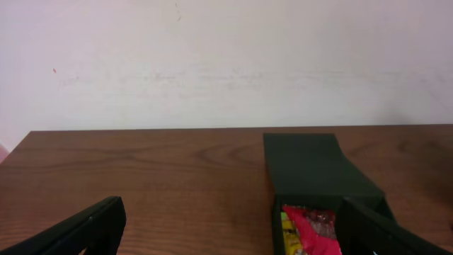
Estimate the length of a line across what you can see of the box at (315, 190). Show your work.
True size ≈ 20.3 cm
Endpoints: (275, 194), (375, 185)
Apparent size = √((375 − 275)² + (194 − 185)²) = 100 px
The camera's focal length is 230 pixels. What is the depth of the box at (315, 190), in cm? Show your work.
Distance = focal length × true size ÷ apparent size = 230 × 20.3 ÷ 100 = 46.7 cm
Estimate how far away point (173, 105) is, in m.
0.666
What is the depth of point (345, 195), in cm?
42.8
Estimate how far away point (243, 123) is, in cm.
69.8
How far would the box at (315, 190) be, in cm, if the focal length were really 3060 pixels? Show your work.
Distance = focal length × true size ÷ apparent size = 3060 × 20.3 ÷ 100 = 621.2 cm
